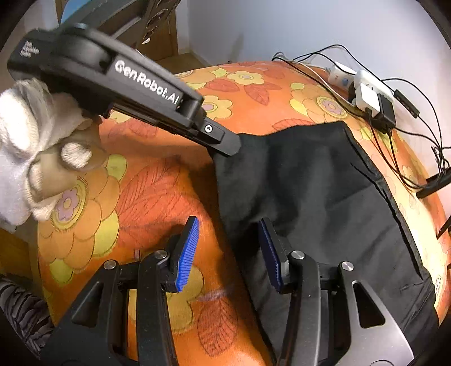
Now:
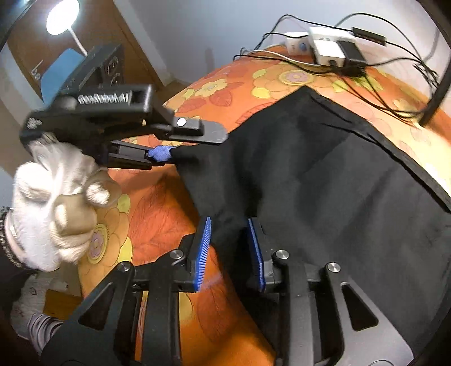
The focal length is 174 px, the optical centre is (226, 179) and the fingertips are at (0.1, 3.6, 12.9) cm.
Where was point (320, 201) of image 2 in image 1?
[339, 234]
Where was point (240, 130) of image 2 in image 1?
[276, 136]
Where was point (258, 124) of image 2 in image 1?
[294, 138]
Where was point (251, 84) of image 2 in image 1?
[289, 93]
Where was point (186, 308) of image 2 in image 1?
[179, 311]
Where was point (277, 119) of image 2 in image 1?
[312, 141]
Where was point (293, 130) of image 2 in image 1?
[324, 158]
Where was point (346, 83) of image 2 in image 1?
[373, 134]
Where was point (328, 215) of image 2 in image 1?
[341, 249]
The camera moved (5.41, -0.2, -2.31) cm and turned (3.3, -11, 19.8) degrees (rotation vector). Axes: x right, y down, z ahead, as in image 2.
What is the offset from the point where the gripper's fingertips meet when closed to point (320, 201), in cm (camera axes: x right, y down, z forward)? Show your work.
Match in image 1: (339, 234)
Lens distortion: too large to triangulate
Depth by eye ≈ 11.8 cm
Right of the camera ≈ 7.2 cm
Down from the camera ≈ 1.6 cm
Offset = (right, down, depth) − fingertips = (7.2, 1.6, 11.8) − (0.1, 3.6, 12.9) = (7.1, -2.0, -1.1) cm
Is that point where the fingertips would close? no
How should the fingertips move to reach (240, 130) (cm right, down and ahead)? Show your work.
Match in image 1: (276, 136)
Lens distortion: small
Without the rotation = (276, 136) rotated by (-3.3, 11, -19.8) degrees = (296, 123)
Shift in x = 296 − 240 = 56 px
Pixels from centre = 296 − 226 = 70 px
Depth = (focal length × move right − pixels from centre × move ahead) ÷ shift = (174 × 5.41 − 70 × (-2.31)) ÷ 56 = (941.34 − (-161.7)) ÷ 56 = 1103.04 ÷ 56 = 19.7 cm
Right of the camera ≈ 1.6 cm
Down from the camera ≈ -5.7 cm
Offset = (right, down, depth) − fingertips = (1.6, -5.7, 19.7) − (0.1, 3.6, 12.9) = (1.5, -9.3, 6.8) cm
Is that point where the fingertips would close? no
